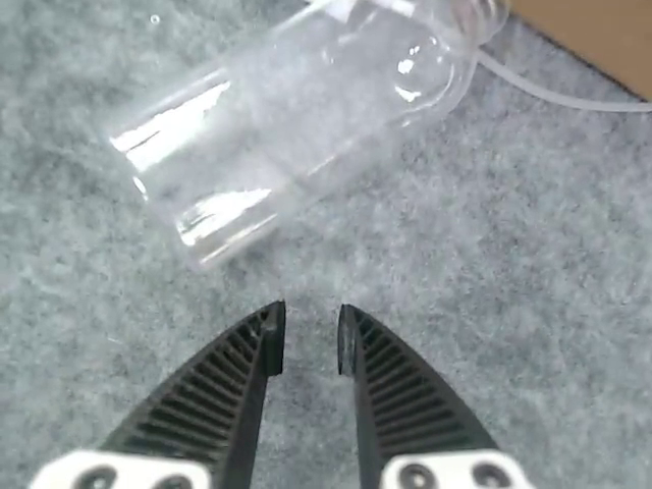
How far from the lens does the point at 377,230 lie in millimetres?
147

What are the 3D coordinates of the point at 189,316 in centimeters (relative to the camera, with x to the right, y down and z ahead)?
(-4.4, 2.1, 13.8)

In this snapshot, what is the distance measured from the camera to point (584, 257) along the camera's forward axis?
0.505 ft

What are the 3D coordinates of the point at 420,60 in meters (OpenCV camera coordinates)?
(0.028, -0.062, 0.155)

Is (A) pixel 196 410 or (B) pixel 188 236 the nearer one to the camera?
(A) pixel 196 410

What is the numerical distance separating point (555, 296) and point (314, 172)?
0.291 feet

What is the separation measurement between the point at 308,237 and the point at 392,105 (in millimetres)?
53

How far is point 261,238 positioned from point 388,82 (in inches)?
2.65

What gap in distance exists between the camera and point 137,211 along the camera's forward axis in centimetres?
14.0

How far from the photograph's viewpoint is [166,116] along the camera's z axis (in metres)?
0.14

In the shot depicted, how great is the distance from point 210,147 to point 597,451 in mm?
156

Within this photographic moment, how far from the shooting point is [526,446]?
0.14m

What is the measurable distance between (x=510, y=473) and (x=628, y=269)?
110mm

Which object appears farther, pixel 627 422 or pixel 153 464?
pixel 627 422

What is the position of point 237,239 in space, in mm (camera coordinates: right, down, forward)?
(-30, -2, 142)

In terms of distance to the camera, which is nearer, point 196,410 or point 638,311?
point 196,410

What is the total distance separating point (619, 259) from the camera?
0.15 m

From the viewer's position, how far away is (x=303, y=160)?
0.15 metres

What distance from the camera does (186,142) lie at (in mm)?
144

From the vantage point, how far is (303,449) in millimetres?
138
